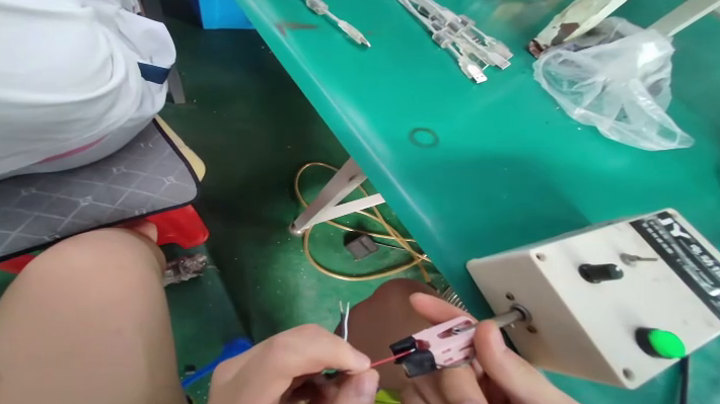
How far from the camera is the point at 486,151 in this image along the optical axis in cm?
32.4

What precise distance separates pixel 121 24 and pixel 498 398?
1.980ft

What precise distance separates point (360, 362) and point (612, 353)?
12.9cm

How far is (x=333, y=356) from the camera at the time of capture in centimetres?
15.1

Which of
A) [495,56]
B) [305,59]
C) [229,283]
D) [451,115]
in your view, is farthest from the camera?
[229,283]

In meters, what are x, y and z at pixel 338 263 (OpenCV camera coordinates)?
(-0.074, 0.259, 1.037)

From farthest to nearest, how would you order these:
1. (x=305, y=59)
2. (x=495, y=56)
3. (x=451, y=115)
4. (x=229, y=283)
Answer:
(x=229, y=283) → (x=495, y=56) → (x=451, y=115) → (x=305, y=59)

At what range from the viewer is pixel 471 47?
1.320ft

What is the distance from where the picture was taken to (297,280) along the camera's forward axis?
965mm

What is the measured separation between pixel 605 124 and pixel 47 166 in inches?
27.75

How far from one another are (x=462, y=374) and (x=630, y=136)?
0.411 metres

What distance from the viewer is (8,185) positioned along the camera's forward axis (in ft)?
1.253

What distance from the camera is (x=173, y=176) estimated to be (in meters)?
0.462

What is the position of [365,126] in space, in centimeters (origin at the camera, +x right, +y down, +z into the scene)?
(0.5, -9.4, 29.1)

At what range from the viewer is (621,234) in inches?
9.32

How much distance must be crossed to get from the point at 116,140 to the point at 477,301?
495 millimetres

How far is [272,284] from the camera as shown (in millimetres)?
938

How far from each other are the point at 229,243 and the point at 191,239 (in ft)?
0.405

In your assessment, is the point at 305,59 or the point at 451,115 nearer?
the point at 305,59

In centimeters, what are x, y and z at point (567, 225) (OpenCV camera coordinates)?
(18.3, 2.6, 30.8)

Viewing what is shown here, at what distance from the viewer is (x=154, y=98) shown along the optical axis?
0.428 m

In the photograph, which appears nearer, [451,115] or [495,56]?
[451,115]
